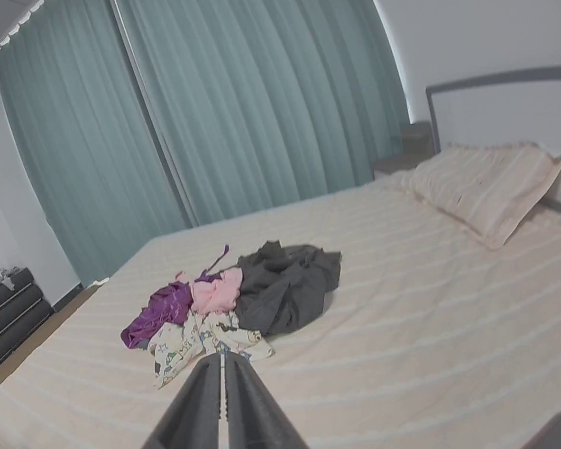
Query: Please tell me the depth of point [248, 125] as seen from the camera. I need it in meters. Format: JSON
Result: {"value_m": 1.603}
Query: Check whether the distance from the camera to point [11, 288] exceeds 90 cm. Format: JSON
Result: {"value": true}
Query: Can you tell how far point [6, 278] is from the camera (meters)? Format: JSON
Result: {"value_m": 1.230}
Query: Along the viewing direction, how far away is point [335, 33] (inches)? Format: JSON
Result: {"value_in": 56.4}
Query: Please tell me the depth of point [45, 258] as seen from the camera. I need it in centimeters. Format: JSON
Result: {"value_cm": 166.7}
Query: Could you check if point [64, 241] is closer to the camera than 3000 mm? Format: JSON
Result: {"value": true}
